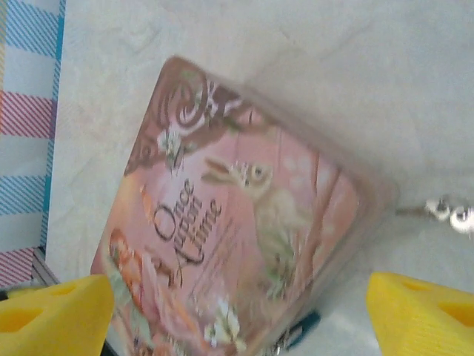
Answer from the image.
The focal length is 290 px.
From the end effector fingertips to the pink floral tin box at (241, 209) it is eight centimetres.
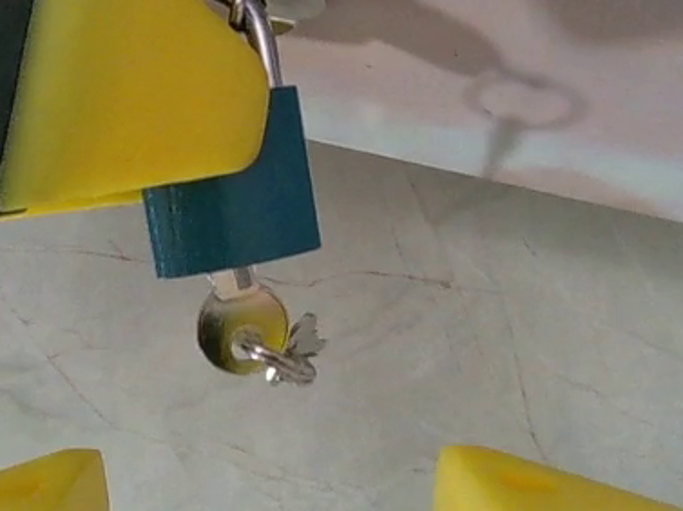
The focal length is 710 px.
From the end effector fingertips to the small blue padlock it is four centimetres.
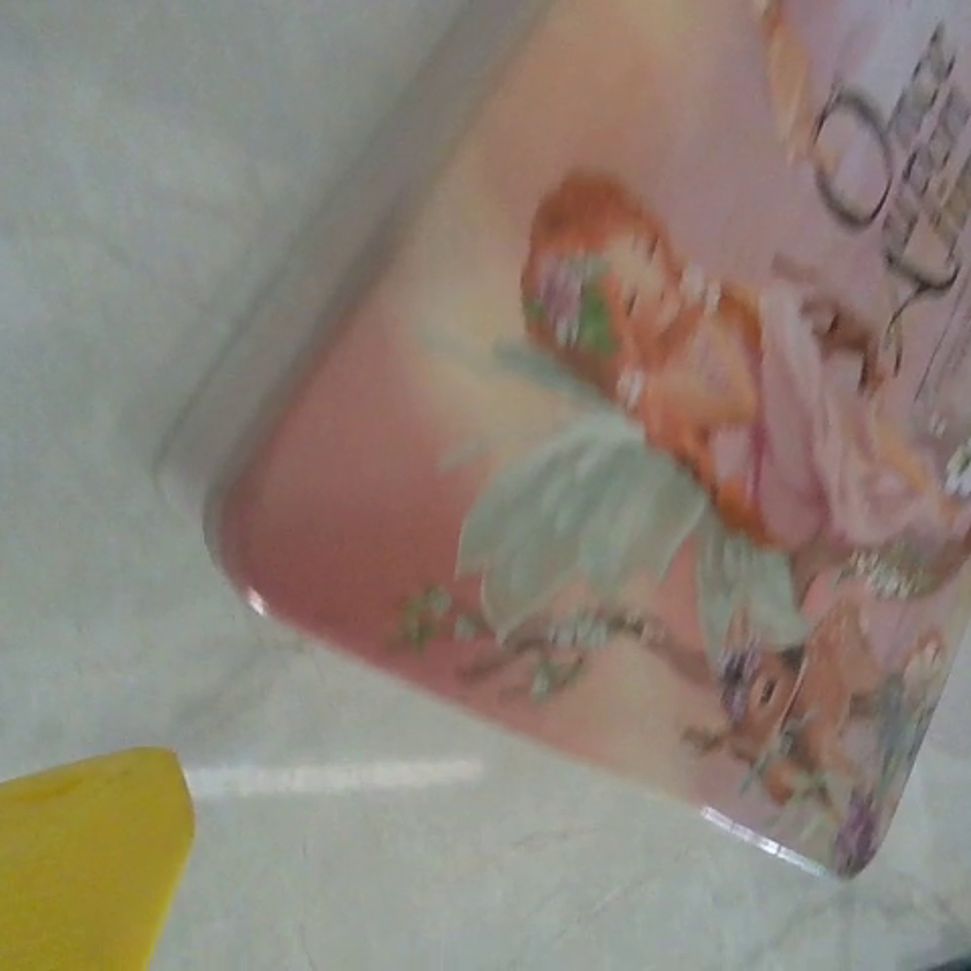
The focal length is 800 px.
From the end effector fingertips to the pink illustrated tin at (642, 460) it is six centimetres.
